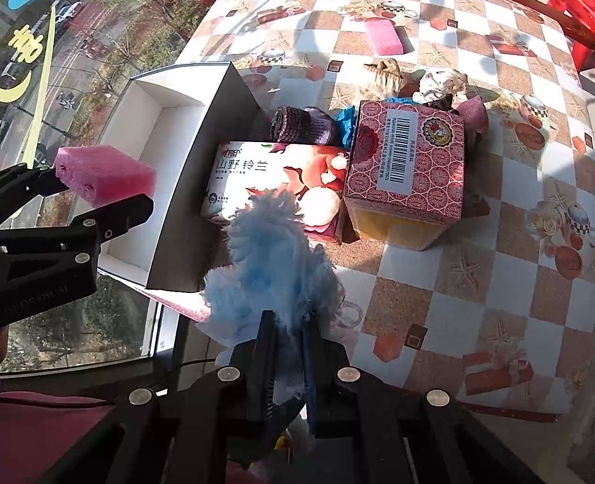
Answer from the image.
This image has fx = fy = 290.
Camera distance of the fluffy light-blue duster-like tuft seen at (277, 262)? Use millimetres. Around 127 mm
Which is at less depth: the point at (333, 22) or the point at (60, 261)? The point at (60, 261)
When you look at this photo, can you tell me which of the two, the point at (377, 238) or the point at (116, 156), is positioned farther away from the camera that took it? The point at (377, 238)
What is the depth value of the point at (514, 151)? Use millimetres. Around 284 mm
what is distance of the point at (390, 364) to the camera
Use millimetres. Around 276 mm
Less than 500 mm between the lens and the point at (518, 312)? Yes
